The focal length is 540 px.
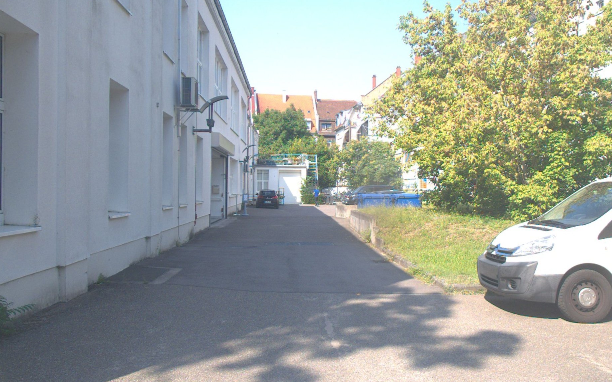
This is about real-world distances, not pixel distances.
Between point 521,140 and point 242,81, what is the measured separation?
23397mm

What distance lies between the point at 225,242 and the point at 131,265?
613cm

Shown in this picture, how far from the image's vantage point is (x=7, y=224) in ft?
21.5

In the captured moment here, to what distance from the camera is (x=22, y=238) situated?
6.19m

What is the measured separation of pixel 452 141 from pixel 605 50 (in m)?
4.21

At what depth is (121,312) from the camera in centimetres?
682

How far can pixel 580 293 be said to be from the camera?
6629 millimetres

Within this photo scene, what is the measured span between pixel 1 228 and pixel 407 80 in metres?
15.5

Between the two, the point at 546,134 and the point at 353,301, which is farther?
the point at 546,134

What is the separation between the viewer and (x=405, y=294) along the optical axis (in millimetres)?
8338

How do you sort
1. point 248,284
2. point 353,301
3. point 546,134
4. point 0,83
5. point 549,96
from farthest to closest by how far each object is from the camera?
point 546,134 > point 549,96 > point 248,284 > point 353,301 > point 0,83

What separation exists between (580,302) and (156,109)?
360 inches

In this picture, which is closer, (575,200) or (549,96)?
(575,200)

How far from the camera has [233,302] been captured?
7401mm

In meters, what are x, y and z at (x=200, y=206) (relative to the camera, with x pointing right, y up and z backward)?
(-3.86, -0.55, -19.84)

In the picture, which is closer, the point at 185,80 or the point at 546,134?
the point at 185,80

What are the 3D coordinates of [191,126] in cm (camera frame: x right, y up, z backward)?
(-357, 191, -1687)

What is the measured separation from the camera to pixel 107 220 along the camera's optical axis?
9.09 meters

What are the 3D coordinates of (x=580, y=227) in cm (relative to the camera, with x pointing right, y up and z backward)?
(344, -44, -669)

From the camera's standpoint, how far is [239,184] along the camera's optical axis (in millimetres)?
35484

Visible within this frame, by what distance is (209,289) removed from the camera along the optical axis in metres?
8.50

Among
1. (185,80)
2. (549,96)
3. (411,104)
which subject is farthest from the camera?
(411,104)

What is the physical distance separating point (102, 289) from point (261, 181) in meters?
50.5
